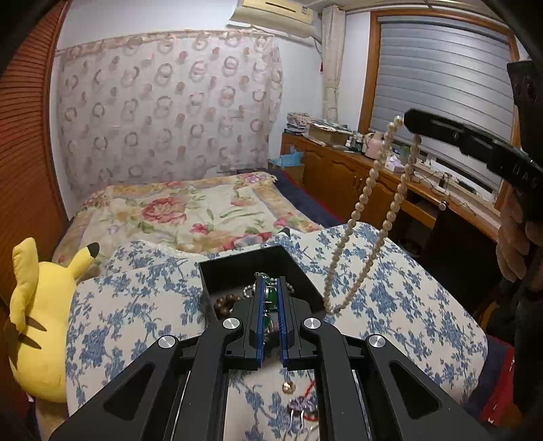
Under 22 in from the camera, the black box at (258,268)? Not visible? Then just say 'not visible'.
yes

